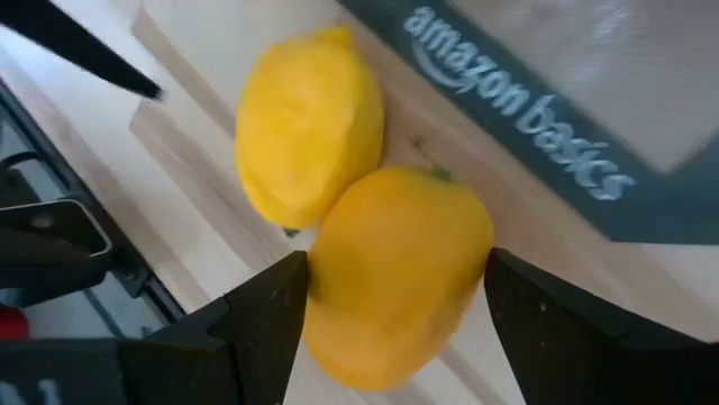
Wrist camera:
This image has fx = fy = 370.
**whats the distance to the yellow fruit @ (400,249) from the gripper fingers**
0.014 meters

